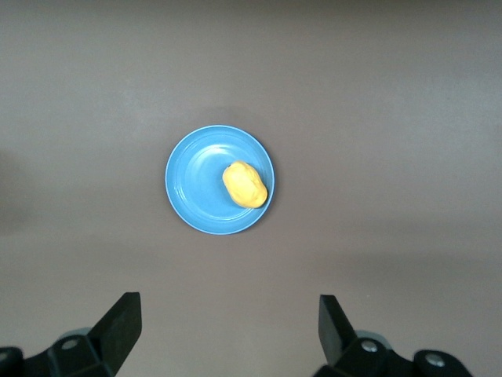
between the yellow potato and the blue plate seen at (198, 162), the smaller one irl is the yellow potato.
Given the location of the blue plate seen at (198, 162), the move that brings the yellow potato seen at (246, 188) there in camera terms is 9.1 cm left, 4.8 cm up and 4.2 cm forward.
